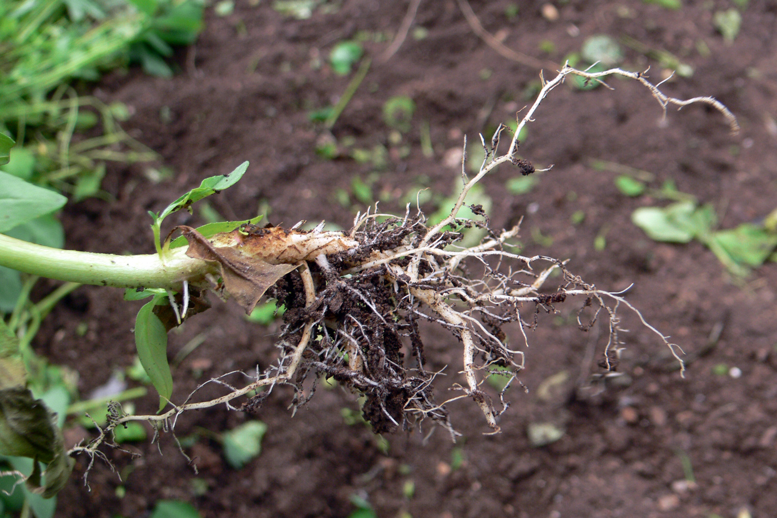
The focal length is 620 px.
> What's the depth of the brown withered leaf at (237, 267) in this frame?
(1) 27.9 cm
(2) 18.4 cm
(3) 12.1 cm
(2)
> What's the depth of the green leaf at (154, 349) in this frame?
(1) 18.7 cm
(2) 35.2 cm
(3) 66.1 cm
(1)
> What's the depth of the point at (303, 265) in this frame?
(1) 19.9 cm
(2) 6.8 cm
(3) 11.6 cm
(1)
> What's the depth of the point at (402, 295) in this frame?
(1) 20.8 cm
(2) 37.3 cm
(1)
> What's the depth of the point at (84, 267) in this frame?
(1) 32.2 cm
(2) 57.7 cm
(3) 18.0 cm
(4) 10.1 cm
(3)
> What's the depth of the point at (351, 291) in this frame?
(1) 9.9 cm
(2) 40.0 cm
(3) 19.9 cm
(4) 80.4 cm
(3)
